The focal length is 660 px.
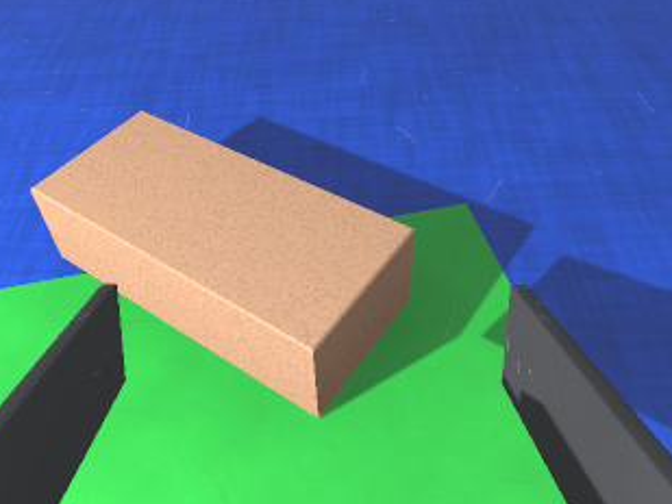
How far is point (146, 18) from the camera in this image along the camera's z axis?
15.61 inches

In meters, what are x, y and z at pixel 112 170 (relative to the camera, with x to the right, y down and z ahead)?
(-0.084, -0.030, 0.240)

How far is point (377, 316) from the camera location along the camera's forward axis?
220 millimetres

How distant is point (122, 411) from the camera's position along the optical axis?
0.706ft

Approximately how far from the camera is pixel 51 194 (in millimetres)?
232

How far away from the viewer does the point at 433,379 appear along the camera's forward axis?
0.22 m

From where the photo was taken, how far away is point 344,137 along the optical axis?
0.31 m

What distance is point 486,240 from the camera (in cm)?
26.4

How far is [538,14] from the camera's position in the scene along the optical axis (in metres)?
0.38

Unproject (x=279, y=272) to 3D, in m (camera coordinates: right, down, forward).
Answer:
(-0.018, 0.006, 0.204)

